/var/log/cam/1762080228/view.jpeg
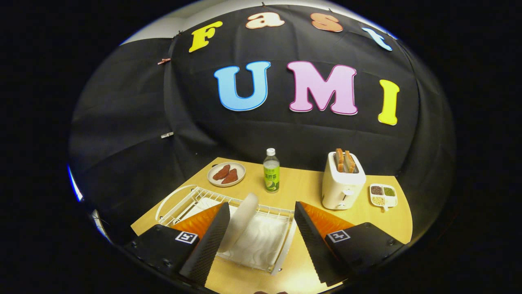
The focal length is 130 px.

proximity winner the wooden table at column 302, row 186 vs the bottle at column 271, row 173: bottle
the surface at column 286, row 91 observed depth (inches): 22.2
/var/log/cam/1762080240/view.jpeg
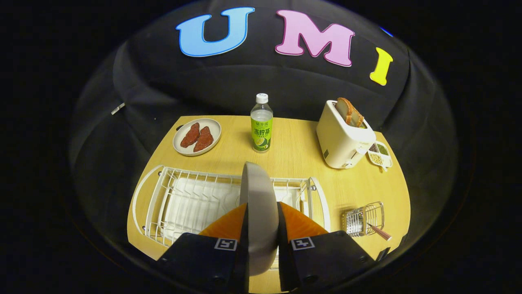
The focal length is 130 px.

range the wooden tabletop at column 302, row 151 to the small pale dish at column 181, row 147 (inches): 16.9
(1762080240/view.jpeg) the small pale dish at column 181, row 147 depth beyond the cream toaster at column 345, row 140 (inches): 4.1
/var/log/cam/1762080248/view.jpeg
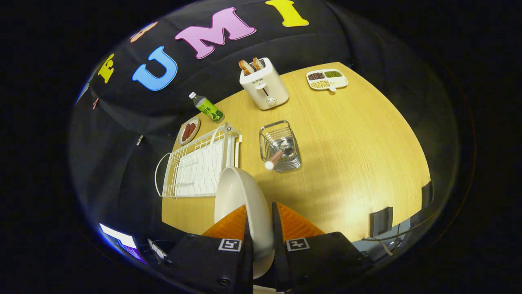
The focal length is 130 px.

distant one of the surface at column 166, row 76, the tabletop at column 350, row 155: surface at column 166, row 76
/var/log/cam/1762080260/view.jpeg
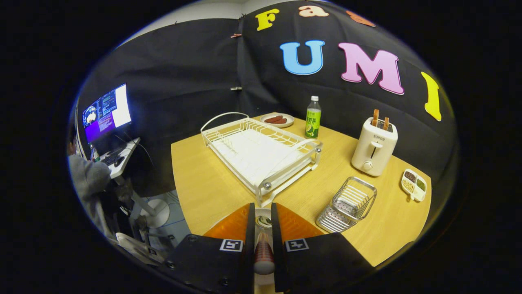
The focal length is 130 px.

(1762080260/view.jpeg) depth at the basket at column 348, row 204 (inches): 10.0
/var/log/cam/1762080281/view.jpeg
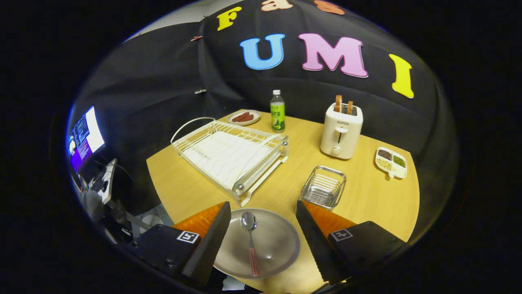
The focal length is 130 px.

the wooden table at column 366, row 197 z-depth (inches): 10.4
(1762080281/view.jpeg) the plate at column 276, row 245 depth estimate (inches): 7.8
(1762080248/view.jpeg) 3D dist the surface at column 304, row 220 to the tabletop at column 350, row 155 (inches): 9.9
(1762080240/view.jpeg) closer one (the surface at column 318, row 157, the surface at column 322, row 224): surface at column 322, row 224
